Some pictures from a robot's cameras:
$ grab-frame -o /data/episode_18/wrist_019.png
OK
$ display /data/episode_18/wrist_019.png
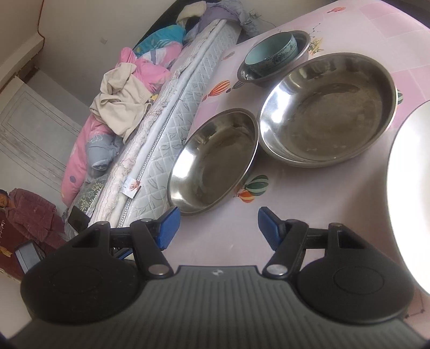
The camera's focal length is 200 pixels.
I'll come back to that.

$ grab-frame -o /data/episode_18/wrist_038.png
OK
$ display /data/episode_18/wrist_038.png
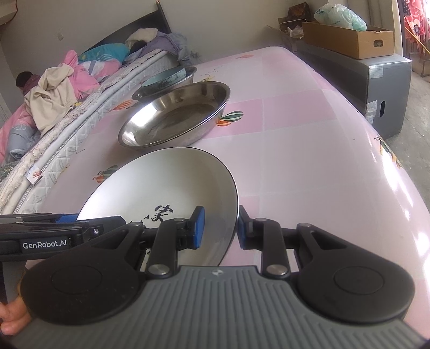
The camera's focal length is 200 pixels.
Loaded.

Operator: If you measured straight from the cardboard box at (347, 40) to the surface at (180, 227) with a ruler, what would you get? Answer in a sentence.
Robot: Going straight from the cardboard box at (347, 40) to the surface at (180, 227) covers 0.857 m.
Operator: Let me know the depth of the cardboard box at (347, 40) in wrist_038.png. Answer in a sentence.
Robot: The distance from the camera to the cardboard box at (347, 40) in wrist_038.png is 0.547 m.
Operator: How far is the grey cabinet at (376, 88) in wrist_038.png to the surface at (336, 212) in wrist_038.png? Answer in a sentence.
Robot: The grey cabinet at (376, 88) in wrist_038.png and the surface at (336, 212) in wrist_038.png are 0.729 m apart.
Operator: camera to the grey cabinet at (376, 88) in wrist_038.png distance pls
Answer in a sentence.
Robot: The camera's distance to the grey cabinet at (376, 88) in wrist_038.png comes out to 0.549 m.
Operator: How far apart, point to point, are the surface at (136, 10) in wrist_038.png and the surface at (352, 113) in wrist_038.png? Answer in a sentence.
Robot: The surface at (352, 113) in wrist_038.png lies at a distance from the surface at (136, 10) in wrist_038.png of about 2.168 m.
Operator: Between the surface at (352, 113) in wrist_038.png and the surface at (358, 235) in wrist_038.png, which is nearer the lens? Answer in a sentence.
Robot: Weighing the surface at (358, 235) in wrist_038.png against the surface at (352, 113) in wrist_038.png for camera distance, the nearer is the surface at (358, 235) in wrist_038.png.
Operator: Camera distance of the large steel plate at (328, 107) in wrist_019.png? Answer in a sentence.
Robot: The large steel plate at (328, 107) in wrist_019.png lies at roughly 0.237 m from the camera.
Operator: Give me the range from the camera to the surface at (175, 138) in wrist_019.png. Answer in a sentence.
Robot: From the look of it, the surface at (175, 138) in wrist_019.png is 0.786 m from the camera.
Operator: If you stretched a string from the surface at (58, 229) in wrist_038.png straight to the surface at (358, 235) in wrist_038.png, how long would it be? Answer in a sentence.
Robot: The actual distance between the surface at (58, 229) in wrist_038.png and the surface at (358, 235) in wrist_038.png is close to 0.219 m.
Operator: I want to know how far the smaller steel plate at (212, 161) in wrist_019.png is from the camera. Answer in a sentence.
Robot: From where the picture was taken, the smaller steel plate at (212, 161) in wrist_019.png is about 0.353 m away.
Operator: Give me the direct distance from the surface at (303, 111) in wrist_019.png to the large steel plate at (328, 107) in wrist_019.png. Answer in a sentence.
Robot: A string stretched from the surface at (303, 111) in wrist_019.png to the large steel plate at (328, 107) in wrist_019.png would measure 0.039 m.
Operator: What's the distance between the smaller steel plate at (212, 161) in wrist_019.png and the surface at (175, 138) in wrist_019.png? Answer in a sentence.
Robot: The actual distance between the smaller steel plate at (212, 161) in wrist_019.png and the surface at (175, 138) in wrist_019.png is close to 0.472 m.
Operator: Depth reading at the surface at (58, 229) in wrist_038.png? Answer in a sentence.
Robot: In camera coordinates, the surface at (58, 229) in wrist_038.png has a depth of 0.099 m.
